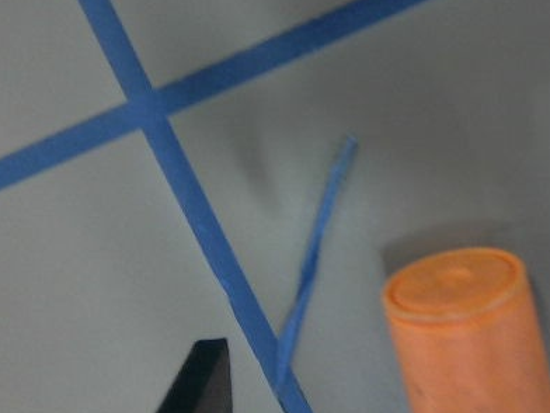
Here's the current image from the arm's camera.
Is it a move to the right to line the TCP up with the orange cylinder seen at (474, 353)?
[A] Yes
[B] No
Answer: [A] Yes
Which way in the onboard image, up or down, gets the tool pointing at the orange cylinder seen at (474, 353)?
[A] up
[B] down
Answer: [B] down
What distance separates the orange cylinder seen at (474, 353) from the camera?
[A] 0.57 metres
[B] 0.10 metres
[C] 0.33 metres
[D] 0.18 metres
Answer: [D] 0.18 metres
